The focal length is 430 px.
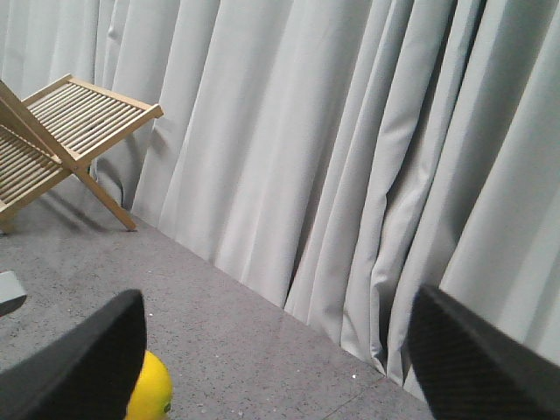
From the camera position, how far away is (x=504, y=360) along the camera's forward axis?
0.254ft

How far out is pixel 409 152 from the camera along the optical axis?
61.8cm

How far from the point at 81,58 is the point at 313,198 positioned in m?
0.75

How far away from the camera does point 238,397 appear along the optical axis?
0.50 metres

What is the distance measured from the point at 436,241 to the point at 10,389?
1.835ft

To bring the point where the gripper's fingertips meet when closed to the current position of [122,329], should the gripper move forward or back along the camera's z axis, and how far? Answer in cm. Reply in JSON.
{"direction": "back", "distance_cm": 2.6}

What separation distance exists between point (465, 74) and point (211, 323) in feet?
1.62

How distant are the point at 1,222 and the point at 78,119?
0.963 feet

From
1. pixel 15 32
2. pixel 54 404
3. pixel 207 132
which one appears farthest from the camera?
pixel 15 32

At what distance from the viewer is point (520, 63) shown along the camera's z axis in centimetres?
54.3

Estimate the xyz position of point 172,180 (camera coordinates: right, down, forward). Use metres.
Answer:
(-0.238, -0.043, 0.923)

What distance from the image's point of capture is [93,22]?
1077 mm

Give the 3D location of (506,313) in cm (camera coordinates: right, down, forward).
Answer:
(28.8, 14.6, 55.8)

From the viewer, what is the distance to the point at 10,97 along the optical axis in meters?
0.68

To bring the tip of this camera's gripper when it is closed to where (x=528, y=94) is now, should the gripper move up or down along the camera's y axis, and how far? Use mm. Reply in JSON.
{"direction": "up", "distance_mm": 156}

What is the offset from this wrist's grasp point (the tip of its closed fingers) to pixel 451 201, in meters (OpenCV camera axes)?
(0.219, -0.031, 0.446)

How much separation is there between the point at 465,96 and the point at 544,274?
0.793ft

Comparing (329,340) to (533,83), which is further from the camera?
(329,340)

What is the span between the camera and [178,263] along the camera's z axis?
0.82 m

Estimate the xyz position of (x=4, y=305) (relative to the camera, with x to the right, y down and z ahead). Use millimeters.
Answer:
(-170, 64, 264)

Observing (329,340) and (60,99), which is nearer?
(329,340)

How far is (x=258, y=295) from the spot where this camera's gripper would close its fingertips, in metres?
0.68

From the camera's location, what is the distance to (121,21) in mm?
1008

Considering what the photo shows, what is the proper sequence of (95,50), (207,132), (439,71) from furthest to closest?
(95,50)
(207,132)
(439,71)

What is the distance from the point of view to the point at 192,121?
87.5 cm

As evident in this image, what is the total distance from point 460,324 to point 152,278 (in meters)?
0.70

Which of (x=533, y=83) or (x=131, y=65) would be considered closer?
(x=533, y=83)
